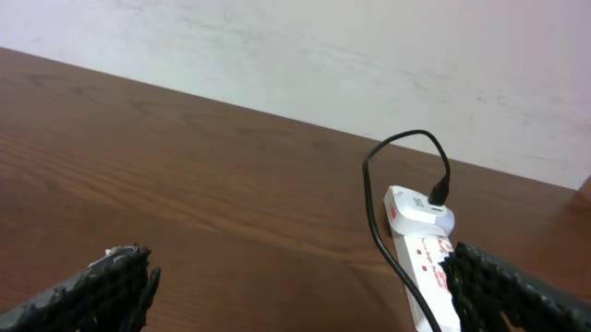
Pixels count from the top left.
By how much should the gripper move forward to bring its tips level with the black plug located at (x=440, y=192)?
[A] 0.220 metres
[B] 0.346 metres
[A] 0.220 metres
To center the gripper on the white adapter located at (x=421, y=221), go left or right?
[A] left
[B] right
[B] right
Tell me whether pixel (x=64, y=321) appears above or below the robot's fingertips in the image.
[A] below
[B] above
[A] below
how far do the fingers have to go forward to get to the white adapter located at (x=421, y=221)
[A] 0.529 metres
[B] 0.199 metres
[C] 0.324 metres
[B] 0.199 metres
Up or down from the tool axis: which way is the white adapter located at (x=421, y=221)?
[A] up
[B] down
[B] down
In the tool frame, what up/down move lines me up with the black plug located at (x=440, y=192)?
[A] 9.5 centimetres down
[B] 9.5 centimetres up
[A] 9.5 centimetres down
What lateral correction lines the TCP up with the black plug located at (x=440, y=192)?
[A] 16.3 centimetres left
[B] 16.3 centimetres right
[B] 16.3 centimetres right
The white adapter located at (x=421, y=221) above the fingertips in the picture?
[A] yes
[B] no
[A] yes
